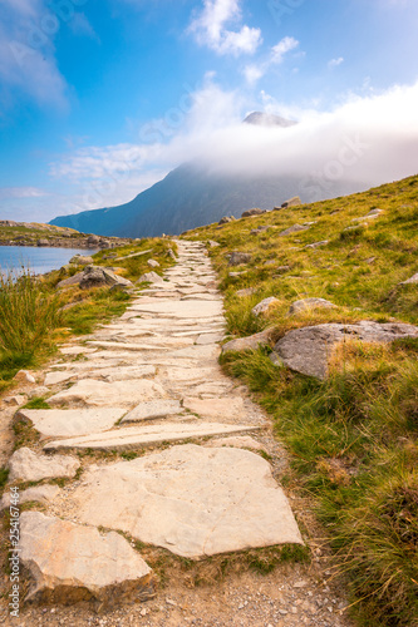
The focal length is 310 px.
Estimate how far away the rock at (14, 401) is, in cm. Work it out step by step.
Opposite edges: (3, 398), (25, 401)
True size ≈ 25.3 cm
Apparent size = √((25 - 3)² + (401 - 398)²) = 22 px
Depth = focal length × true size / apparent size = 310 × 25.3 / 22 = 356.5 cm
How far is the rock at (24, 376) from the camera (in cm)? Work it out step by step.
Opposite edges: (14, 377), (36, 380)
True size ≈ 29.1 cm
Apparent size = √((36 - 14)² + (380 - 377)²) = 22 px
Depth = focal length × true size / apparent size = 310 × 29.1 / 22 = 410.0 cm
